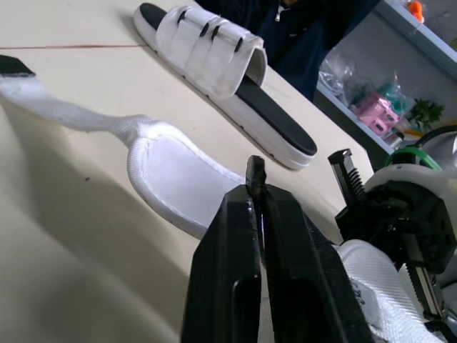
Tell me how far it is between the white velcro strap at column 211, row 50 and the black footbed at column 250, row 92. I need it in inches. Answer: 2.5 in
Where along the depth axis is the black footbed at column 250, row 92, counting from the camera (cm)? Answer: 31.7 cm
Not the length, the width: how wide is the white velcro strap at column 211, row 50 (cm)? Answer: 7.2 cm
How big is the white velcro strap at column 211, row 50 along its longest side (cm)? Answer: 13.5 cm
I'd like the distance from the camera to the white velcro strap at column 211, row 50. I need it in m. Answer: 0.284 m
